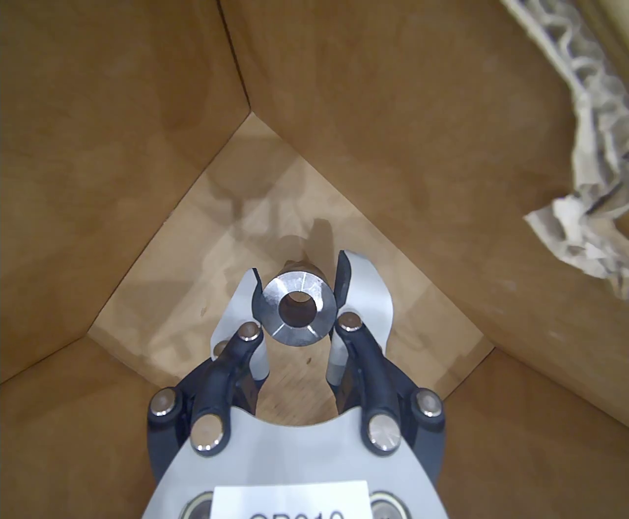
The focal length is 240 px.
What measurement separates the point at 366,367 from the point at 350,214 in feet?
0.462

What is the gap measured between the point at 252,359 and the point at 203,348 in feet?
0.450

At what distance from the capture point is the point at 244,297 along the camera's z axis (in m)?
0.107

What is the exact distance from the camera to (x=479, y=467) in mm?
169

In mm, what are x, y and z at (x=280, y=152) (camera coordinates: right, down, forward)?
(-22, -84, 187)

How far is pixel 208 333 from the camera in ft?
0.647

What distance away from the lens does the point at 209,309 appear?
0.193m

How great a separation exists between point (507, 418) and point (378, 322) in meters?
0.183

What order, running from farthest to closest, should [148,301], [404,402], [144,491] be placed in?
1. [148,301]
2. [144,491]
3. [404,402]

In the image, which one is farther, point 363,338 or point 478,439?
point 478,439

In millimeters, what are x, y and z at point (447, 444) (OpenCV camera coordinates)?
(123, 162, 200)

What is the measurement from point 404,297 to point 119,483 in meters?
0.239

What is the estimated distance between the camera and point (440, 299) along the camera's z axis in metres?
0.209

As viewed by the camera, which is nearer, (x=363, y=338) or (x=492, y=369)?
(x=363, y=338)

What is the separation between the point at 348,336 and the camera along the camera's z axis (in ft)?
0.275

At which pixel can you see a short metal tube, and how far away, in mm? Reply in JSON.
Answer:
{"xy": [273, 301], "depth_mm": 106}

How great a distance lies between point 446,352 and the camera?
21.7 cm

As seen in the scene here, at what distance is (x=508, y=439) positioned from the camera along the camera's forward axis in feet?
0.545
